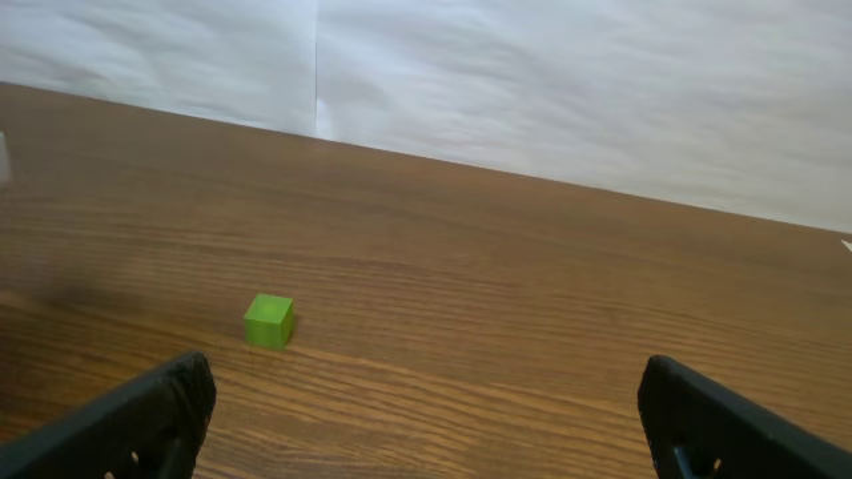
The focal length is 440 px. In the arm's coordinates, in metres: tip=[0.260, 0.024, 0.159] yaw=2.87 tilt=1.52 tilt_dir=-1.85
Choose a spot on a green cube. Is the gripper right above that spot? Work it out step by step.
Green cube: pixel (269, 319)
Spot straight below the gripper: below the image
Error right in the image ~ -0.094 m
Error up in the image ~ 0.161 m
Image right, in the arm's axes = (cos(yaw), sin(yaw)) = (cos(2.87), sin(2.87)) = (-0.963, 0.268)
Image up, in the arm's axes = (-sin(yaw), cos(yaw)) = (-0.268, -0.963)
Move = error right * image right + error up * image up = -0.094 * (-0.963, 0.268) + 0.161 * (-0.268, -0.963) = (0.047, -0.180) m
Target = tip + move = (0.260, 0.024) + (0.047, -0.180) = (0.307, -0.156) m
Length of the move = sqrt(0.047**2 + (-0.180)**2) = 0.186 m
Lined up (within 0.02 m)? 0.186 >= 0.02, so no
